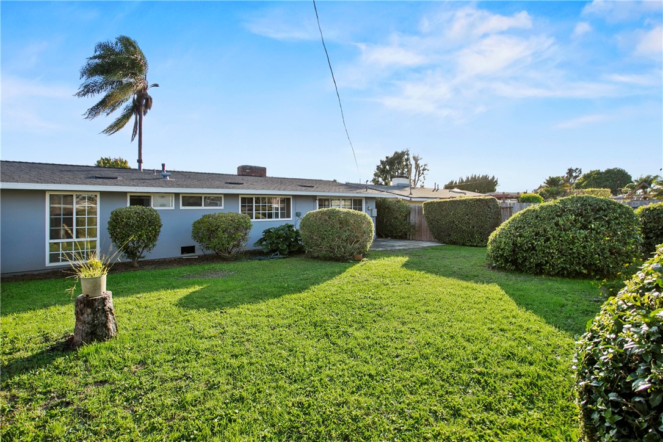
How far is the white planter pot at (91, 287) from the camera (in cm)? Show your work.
Edges: (80, 285), (106, 285)
Actual size ≈ 31.7 cm
Size in the image = 106 - 80 = 26 px
Focal length ≈ 300 px
Distance = focal length × actual size / size in the image = 300 × 31.7 / 26 = 365.8 cm
